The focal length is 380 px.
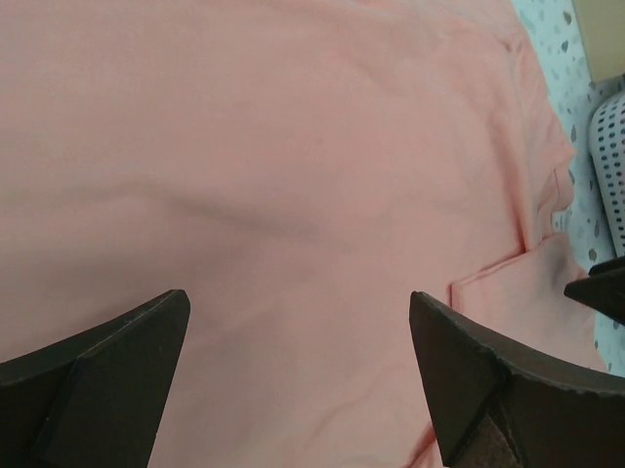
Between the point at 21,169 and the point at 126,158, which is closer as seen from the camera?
the point at 21,169

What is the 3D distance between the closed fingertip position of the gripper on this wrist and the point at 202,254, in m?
0.09

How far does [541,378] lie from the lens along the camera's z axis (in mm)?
68

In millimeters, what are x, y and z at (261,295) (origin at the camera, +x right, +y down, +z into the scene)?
(-34, 35, 227)

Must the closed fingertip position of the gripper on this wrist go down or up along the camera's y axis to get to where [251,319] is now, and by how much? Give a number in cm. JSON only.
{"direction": "down", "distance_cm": 2.4}

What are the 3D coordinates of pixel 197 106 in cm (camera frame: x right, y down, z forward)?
(-6.8, -7.3, 21.3)

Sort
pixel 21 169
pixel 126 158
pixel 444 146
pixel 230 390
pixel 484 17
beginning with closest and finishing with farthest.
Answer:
pixel 21 169 < pixel 126 158 < pixel 230 390 < pixel 444 146 < pixel 484 17

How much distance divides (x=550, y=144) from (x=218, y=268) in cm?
38.6

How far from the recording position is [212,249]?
0.21m

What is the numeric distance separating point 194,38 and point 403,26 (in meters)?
0.17

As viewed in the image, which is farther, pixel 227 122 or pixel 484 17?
pixel 484 17

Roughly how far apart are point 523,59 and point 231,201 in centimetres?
35.7

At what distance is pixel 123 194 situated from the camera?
0.19 metres

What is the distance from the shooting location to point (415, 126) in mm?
304

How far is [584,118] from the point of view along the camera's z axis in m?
0.46

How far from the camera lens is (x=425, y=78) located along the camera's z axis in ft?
1.03

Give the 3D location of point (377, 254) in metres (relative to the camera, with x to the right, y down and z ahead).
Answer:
(0.042, 0.013, 0.275)

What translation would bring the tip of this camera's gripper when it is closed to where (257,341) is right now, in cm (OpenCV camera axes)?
(-2.8, 3.7, 7.6)

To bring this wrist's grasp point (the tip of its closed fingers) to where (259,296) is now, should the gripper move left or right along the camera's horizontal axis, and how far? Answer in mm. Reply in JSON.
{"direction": "left", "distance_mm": 27}

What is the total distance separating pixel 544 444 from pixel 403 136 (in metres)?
0.26

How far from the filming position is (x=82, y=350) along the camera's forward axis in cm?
8.6

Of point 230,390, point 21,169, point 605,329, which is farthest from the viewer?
point 605,329

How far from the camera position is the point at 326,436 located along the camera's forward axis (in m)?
0.24

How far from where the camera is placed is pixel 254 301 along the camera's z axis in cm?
22.5

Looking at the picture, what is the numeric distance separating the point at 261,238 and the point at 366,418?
0.15 meters

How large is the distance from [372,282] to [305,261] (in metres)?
0.06

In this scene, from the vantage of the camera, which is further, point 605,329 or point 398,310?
point 605,329
